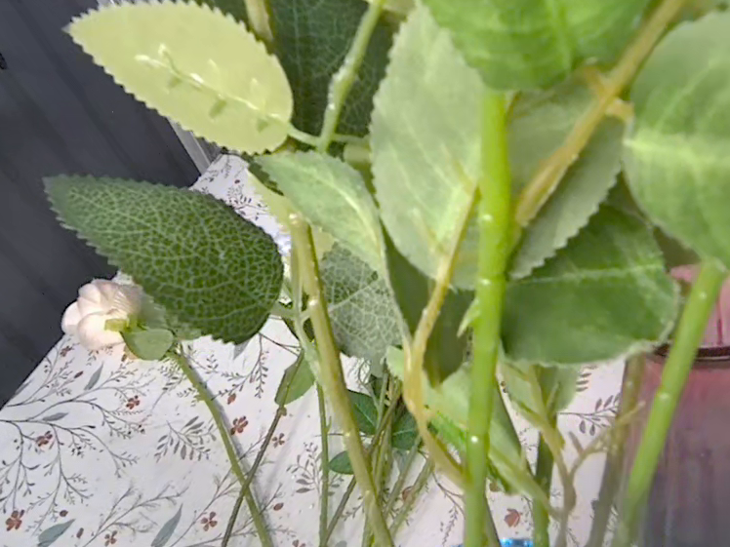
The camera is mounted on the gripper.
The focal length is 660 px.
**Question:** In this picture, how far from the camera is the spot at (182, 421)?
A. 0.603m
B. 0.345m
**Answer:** A

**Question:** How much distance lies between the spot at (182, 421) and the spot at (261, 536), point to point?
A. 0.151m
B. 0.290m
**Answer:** A

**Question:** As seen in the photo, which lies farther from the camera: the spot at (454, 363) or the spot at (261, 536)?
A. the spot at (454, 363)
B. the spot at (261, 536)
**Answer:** B

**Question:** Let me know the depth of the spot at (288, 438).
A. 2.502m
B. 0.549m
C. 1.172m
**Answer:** B

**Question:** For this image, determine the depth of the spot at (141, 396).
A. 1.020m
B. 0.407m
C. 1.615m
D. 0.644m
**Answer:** D

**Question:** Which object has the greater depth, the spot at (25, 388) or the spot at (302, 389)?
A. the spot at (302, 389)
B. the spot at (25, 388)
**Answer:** B

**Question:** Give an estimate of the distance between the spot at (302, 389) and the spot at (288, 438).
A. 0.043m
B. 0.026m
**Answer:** A

